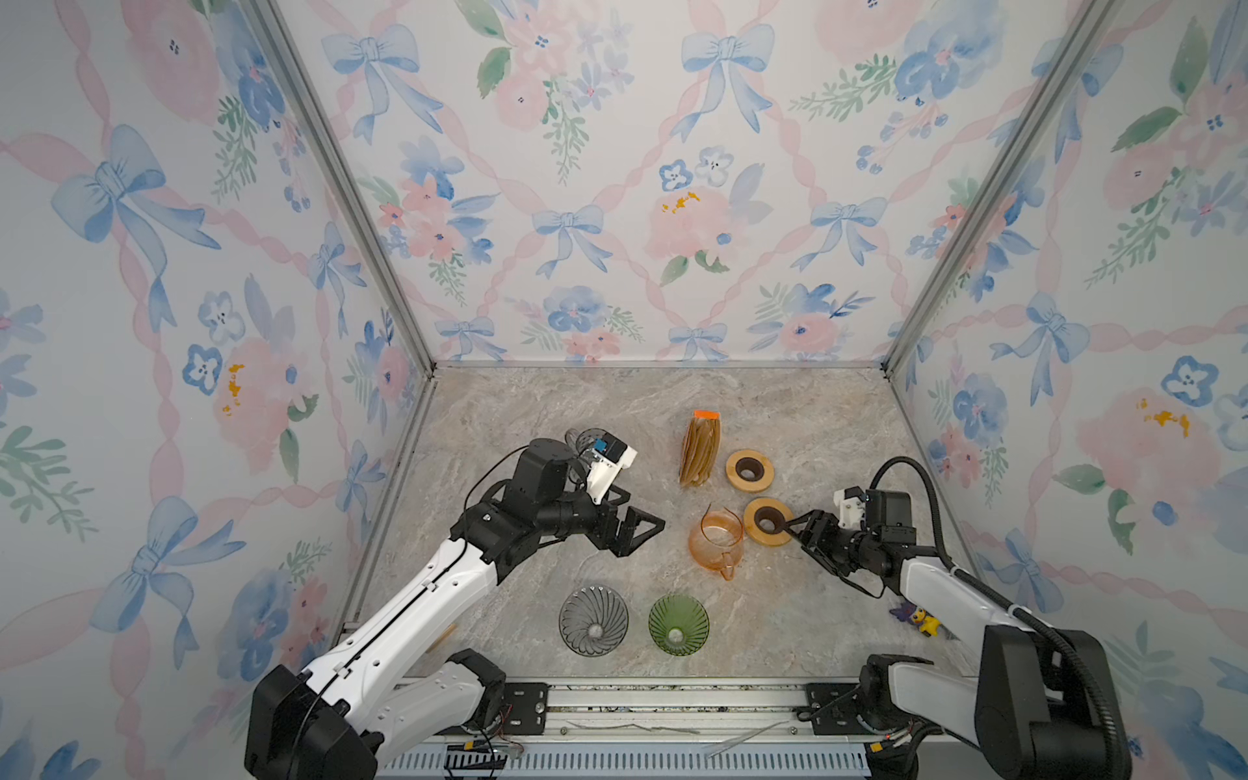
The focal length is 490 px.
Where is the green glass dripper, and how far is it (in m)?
(678, 625), 0.827 m
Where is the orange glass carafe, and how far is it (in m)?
(712, 547), 0.952 m
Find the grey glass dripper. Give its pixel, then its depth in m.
(595, 621), 0.823 m
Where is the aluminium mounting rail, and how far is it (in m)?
(536, 714), 0.750 m
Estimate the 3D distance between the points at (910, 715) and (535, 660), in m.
0.570
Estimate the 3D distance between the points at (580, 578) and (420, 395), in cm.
66.4
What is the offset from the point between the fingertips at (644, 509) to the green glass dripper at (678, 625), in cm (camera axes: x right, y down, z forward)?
6.0, 21.6, 9.0
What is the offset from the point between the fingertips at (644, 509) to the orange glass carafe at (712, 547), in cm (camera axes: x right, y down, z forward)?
13.9, 11.7, 21.5
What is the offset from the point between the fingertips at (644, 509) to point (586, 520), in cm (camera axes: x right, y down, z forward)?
-8.0, -0.2, -8.7
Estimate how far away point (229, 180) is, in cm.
65.4
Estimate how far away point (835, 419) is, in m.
1.147
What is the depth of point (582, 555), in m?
0.922
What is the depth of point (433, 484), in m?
1.013
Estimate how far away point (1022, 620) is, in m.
0.481
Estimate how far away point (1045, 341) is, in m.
0.822
